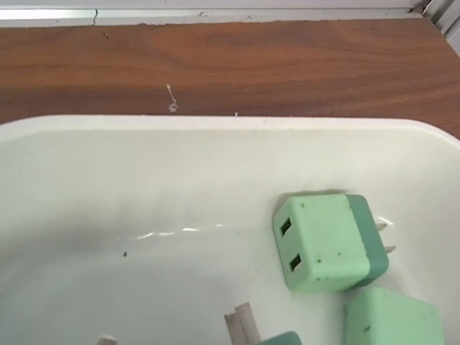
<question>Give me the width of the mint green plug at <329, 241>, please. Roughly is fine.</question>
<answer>5 centimeters</answer>
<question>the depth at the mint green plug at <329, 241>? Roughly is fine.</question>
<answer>20 centimeters</answer>
